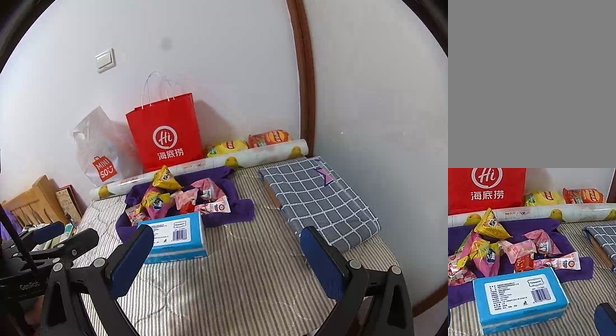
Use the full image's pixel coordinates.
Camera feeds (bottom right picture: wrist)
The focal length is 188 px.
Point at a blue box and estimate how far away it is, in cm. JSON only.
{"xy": [521, 299], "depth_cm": 31.0}
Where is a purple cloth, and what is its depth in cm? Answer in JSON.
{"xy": [452, 293], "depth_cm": 33.5}
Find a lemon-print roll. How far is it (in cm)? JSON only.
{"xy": [527, 214], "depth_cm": 54.0}
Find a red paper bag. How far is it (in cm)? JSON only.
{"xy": [486, 174], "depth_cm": 47.4}
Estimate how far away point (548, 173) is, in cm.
66.3
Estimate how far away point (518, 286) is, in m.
0.33
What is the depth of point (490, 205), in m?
0.55
